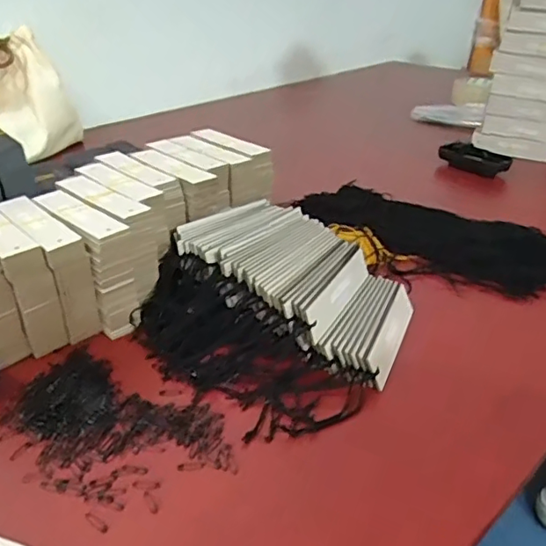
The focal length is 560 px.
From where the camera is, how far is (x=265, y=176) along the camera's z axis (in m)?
0.673

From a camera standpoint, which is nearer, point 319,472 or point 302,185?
point 319,472

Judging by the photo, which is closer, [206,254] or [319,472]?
[319,472]

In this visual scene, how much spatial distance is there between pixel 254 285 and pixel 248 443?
0.145m

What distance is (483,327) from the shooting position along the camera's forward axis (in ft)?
1.832

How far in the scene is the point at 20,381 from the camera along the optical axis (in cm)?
46.7

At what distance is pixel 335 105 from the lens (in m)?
1.353

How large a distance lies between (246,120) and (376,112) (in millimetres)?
327

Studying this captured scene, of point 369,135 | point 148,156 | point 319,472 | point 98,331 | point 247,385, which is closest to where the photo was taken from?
point 319,472

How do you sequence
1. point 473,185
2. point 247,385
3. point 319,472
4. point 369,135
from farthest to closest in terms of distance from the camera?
point 369,135, point 473,185, point 247,385, point 319,472

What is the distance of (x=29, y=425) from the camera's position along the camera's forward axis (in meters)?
0.418

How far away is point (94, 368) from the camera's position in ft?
1.561

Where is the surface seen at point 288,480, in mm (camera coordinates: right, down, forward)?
(11, 144, 393)

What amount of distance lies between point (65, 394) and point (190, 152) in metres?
0.339

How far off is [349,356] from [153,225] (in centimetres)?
22.4

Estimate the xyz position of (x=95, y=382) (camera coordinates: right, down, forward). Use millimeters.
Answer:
(-147, 91, 461)

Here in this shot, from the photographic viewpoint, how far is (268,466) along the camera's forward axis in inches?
15.71

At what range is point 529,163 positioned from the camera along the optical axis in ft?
3.300

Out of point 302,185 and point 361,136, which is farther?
point 302,185

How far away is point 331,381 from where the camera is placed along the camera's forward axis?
1.535 ft

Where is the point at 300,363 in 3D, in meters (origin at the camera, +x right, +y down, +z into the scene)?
(0.024, 0.079, 0.496)

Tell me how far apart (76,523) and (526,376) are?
0.382 m

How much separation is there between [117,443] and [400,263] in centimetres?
38.0
